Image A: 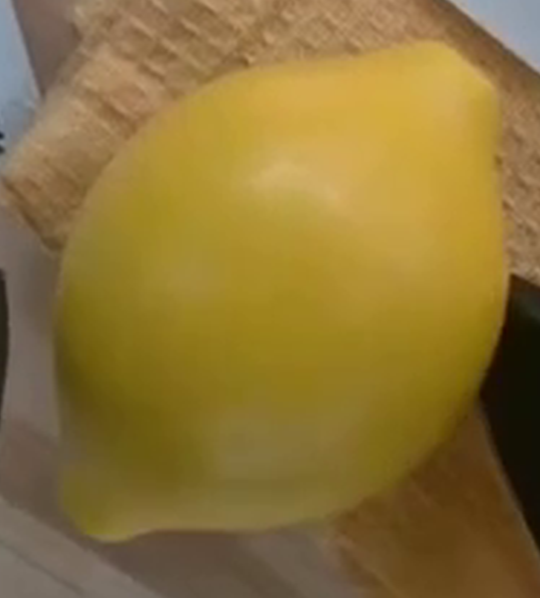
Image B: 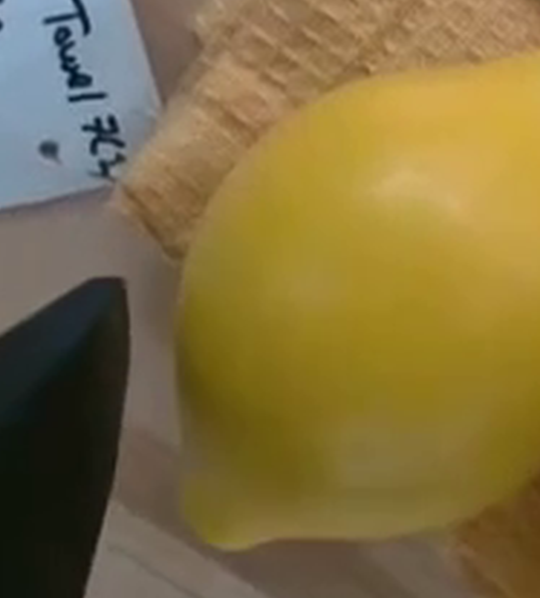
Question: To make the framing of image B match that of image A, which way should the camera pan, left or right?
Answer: right

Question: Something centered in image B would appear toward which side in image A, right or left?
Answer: left

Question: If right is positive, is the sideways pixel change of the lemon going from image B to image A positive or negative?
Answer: negative

